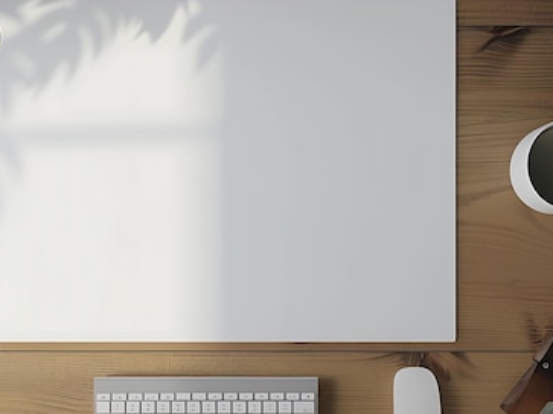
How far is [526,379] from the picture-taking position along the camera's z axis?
3.25 ft

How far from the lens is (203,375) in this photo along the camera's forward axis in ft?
3.20

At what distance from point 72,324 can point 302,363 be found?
0.93 ft

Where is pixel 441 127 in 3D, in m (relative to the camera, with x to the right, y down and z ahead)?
(0.20, -0.10, 0.98)

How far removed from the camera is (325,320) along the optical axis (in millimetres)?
976

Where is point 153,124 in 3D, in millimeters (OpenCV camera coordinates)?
(-148, -100, 957)

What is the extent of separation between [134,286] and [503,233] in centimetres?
45

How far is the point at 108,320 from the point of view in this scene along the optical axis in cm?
96

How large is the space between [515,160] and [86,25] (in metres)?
0.53

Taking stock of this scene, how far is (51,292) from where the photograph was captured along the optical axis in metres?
0.95

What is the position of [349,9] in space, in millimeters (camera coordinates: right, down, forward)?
(87, -236, 971)

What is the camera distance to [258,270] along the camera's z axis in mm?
970

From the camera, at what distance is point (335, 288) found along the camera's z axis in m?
0.98

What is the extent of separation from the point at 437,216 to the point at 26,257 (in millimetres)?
497

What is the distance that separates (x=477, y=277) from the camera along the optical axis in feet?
3.27

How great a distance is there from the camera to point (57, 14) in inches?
37.3

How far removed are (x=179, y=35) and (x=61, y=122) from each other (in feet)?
0.57

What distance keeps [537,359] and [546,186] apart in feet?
0.69
